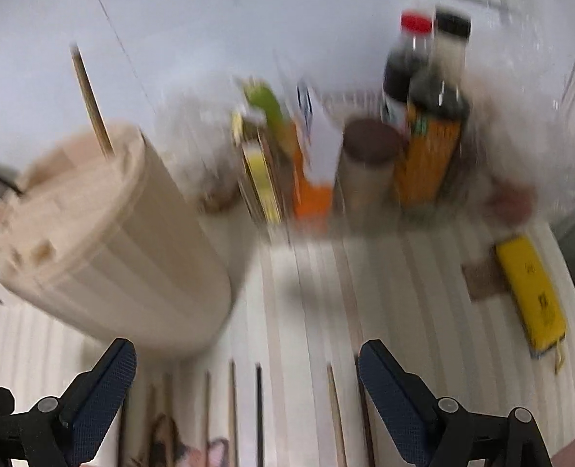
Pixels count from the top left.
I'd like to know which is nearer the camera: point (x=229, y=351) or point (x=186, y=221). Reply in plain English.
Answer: Between point (x=229, y=351) and point (x=186, y=221), the one more in the foreground is point (x=186, y=221).
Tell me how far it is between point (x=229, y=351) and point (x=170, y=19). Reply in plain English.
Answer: distance from point (x=229, y=351) to point (x=170, y=19) is roughly 13.7 inches
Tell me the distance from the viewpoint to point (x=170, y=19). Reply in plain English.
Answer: Along the camera's viewing axis, point (x=170, y=19) is 9.0 inches out.
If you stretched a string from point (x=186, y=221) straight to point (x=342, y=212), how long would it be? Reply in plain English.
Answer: Going straight from point (x=186, y=221) to point (x=342, y=212) covers 6.2 inches.
